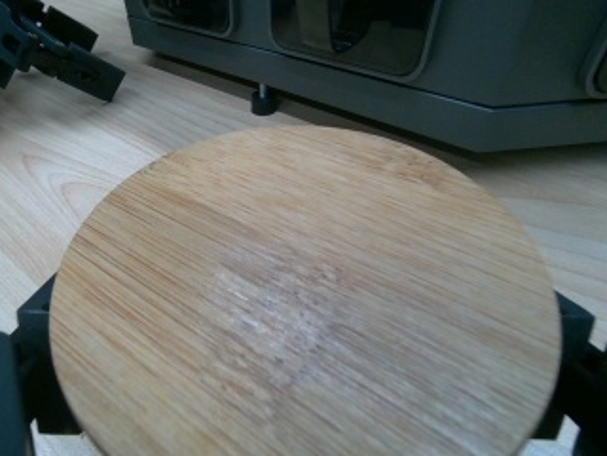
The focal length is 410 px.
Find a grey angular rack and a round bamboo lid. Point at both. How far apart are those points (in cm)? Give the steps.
Grey angular rack: at (458, 86), depth ≈ 16.9 cm
Round bamboo lid: at (308, 285), depth ≈ 6.7 cm
Difference in the image plane ≈ 10.3 cm
Depth difference = 16.9 - 6.7 = 10.2 cm
Straight-line distance = sqrt(difference in the image plane^2 + depth difference^2) = sqrt(10.3^2 + 10.2^2) = 14.5 cm
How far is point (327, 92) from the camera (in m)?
0.215
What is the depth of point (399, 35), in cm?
17.0
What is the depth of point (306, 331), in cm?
6.2
